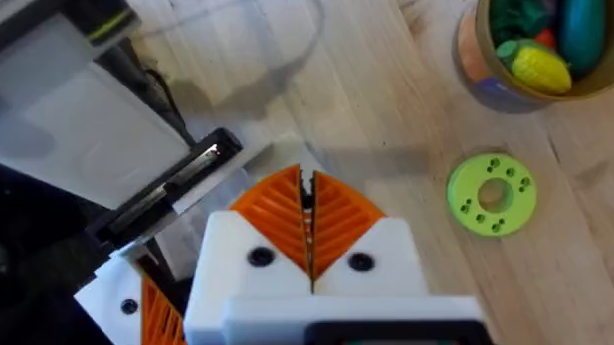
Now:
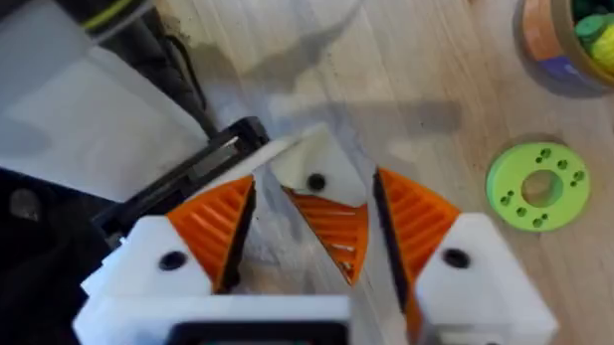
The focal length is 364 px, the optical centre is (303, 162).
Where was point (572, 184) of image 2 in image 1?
[521, 190]
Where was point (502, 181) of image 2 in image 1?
[459, 191]
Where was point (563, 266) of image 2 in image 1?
[524, 269]
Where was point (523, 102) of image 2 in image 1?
[470, 120]
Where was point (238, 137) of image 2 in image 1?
[216, 145]
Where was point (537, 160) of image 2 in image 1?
[488, 170]
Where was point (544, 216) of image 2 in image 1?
[501, 220]
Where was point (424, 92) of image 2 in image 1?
[382, 115]
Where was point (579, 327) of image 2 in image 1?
[547, 327]
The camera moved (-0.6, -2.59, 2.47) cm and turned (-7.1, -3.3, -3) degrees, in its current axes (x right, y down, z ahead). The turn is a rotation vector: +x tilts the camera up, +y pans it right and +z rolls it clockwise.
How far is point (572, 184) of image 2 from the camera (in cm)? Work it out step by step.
Match in image 1: (521, 190)
Lens distortion: small
Corrected for the turn = (521, 190) rotated by (7.1, 3.3, 3) degrees = (549, 157)
Parallax in y = 157 - 184 = -27 px
Pixels from centre = 157 - 162 = -5 px
Depth = (focal length × move down - pixels from centre × move ahead) / parallax = (364 × (-2.59) - (-5) × 2.47) / (-27) = (-942.76 - (-12.35)) / (-27) = -930.41 / (-27) = 34.5 cm
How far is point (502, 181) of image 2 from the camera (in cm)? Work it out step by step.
Match in image 1: (459, 191)
Lens distortion: small
Corrected for the turn = (459, 191) rotated by (7.1, 3.3, 3) degrees = (483, 155)
Parallax in y = 155 - 181 = -26 px
Pixels from centre = 155 - 162 = -7 px
Depth = (focal length × move down - pixels from centre × move ahead) / parallax = (364 × (-2.59) - (-7) × 2.47) / (-26) = (-942.76 - (-17.29)) / (-26) = -925.47 / (-26) = 35.6 cm
